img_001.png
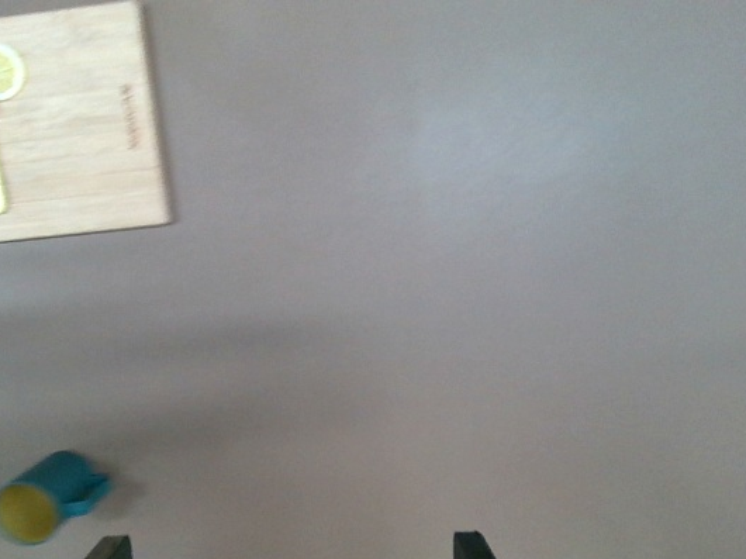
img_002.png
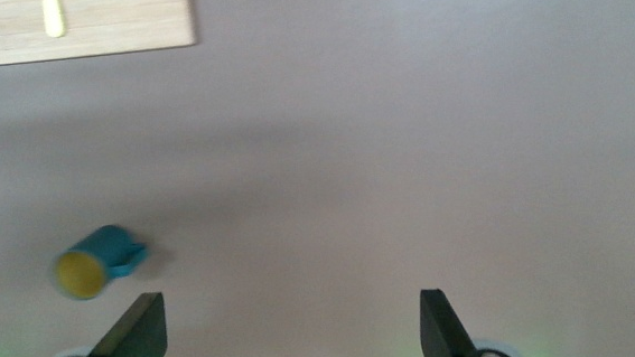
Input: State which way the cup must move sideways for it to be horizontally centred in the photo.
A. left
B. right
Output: B
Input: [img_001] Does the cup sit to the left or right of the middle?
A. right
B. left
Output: B
